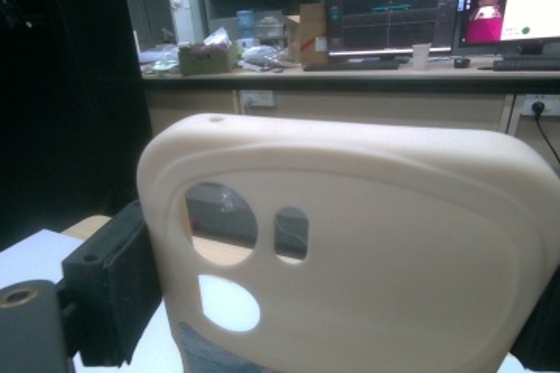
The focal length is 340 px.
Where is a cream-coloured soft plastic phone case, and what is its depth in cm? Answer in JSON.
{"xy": [436, 205], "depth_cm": 6.0}
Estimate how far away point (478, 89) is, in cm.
123.8
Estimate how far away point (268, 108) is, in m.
1.683
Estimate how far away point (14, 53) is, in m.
1.177
